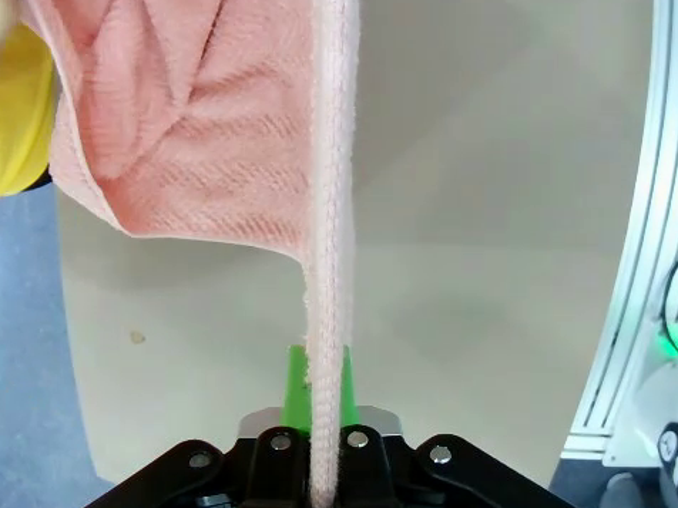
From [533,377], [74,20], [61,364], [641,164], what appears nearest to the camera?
[74,20]

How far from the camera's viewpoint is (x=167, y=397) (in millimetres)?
578

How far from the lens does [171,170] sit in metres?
0.464

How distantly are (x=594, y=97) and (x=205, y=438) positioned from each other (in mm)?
564

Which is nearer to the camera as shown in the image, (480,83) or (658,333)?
(480,83)

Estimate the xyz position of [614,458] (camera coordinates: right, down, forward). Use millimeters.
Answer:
(419, 313, 667)

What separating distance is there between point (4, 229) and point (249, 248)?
155.3 cm

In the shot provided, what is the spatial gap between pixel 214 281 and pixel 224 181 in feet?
0.369

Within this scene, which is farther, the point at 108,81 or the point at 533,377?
the point at 533,377

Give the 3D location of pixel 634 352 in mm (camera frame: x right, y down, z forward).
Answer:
(406, 137, 623)

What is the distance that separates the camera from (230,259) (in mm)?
511

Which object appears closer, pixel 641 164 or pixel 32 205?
pixel 641 164

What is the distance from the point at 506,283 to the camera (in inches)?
18.78

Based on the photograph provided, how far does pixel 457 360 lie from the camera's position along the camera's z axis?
1.668ft

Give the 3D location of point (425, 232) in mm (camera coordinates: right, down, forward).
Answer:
(80, -20, 474)

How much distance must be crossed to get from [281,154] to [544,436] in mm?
412

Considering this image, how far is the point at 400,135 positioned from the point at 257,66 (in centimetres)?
14.2

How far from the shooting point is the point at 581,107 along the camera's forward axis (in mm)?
417

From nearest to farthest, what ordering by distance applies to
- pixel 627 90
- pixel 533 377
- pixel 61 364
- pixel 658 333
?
1. pixel 627 90
2. pixel 533 377
3. pixel 658 333
4. pixel 61 364

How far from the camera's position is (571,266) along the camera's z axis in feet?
1.515

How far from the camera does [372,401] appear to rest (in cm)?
53.7

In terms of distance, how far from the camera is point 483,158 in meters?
0.445

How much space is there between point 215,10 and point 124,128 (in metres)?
0.133
